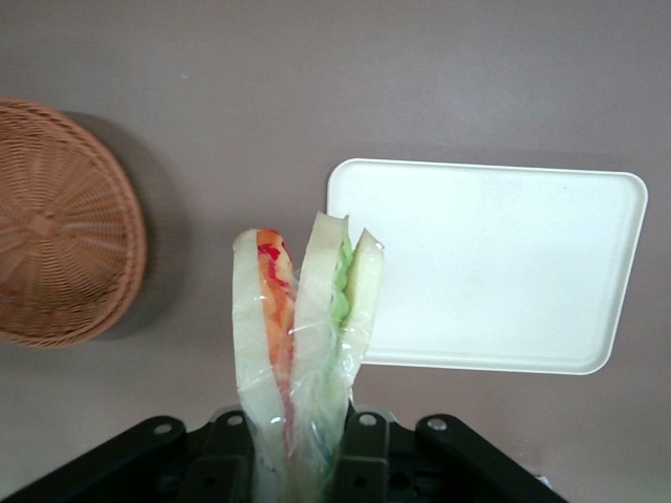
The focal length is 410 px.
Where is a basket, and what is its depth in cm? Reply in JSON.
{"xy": [63, 224], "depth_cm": 50.1}
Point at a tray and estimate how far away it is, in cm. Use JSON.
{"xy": [488, 267], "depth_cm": 51.0}
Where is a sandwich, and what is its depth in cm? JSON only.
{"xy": [302, 347], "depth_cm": 12.9}
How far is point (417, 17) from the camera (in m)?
0.446
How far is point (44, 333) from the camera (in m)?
0.505
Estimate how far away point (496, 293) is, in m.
0.518
